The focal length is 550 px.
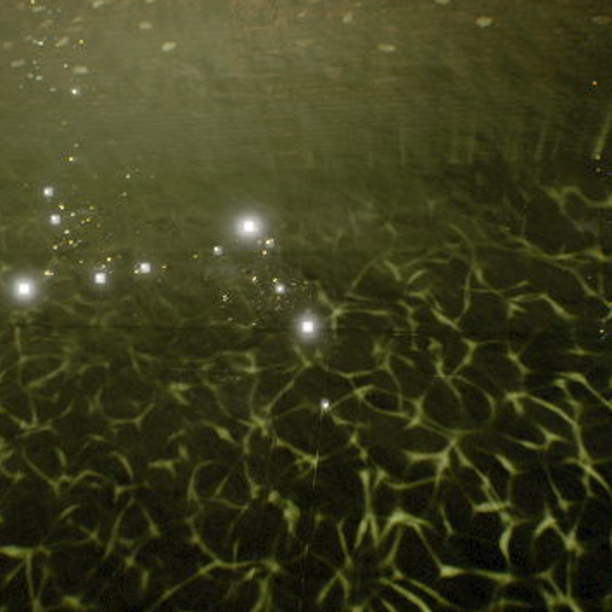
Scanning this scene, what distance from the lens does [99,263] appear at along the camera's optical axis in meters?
9.19

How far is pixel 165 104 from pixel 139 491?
5364 millimetres

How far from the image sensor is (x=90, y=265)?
9.21 metres

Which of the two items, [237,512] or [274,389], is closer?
[237,512]

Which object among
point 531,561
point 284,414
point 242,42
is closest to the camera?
point 531,561

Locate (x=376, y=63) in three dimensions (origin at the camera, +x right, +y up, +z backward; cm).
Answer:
(89, 306, -701)

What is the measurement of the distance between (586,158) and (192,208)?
5.98 m

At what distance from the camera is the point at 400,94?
7335mm

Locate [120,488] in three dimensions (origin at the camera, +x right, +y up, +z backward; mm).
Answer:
(-2482, -2447, -7435)

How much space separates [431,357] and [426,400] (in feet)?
1.98

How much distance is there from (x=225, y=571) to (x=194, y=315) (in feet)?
11.9

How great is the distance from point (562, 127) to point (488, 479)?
4769mm

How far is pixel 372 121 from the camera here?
7.75 metres

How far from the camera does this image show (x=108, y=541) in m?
7.06

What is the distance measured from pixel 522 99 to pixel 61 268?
7494 mm

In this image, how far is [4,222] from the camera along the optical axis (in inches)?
384

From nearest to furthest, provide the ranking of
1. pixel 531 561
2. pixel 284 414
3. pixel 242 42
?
pixel 531 561
pixel 242 42
pixel 284 414

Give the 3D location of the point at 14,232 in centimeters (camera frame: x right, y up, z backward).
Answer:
(-499, 125, -967)

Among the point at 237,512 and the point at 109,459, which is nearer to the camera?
the point at 237,512

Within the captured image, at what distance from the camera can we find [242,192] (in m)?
8.94

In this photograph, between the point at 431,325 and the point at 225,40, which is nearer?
the point at 225,40

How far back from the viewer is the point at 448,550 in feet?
20.7

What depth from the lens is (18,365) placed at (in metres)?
8.64
